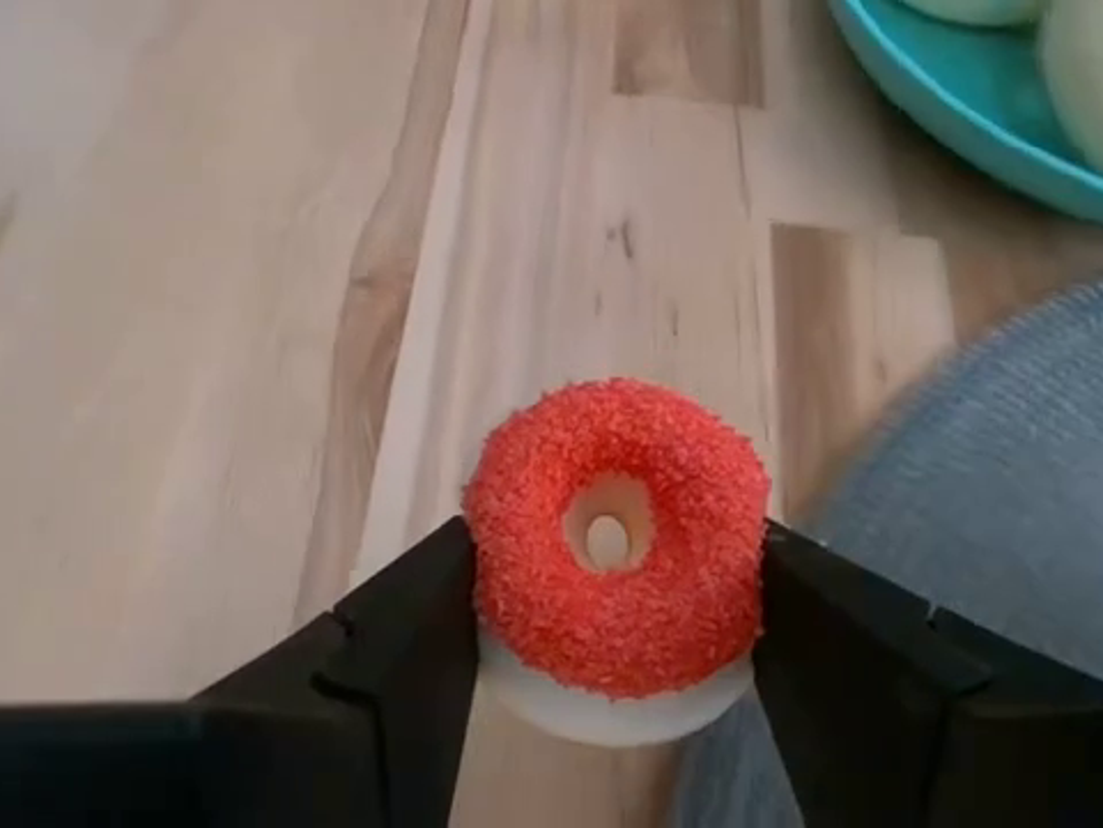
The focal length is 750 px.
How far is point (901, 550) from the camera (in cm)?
16.1
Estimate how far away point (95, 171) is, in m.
0.20
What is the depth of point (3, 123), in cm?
20.7
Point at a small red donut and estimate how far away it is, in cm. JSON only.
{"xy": [633, 631], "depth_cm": 9.1}
